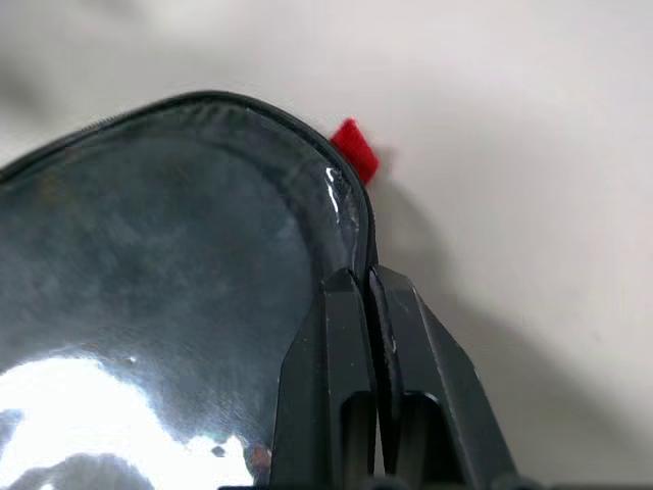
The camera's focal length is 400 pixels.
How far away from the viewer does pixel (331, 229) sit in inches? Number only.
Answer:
4.6
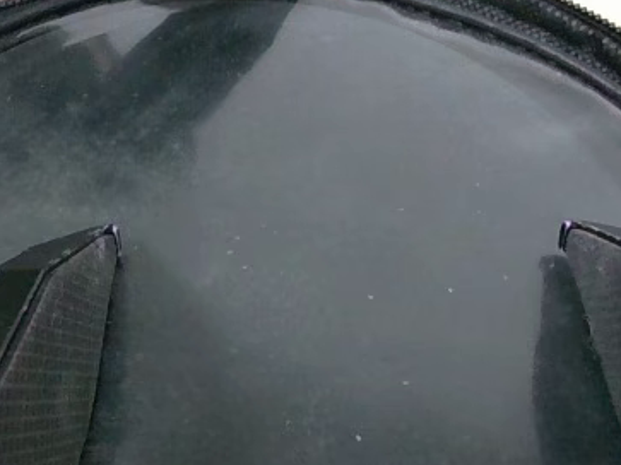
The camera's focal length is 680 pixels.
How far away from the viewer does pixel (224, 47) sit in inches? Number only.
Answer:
5.1
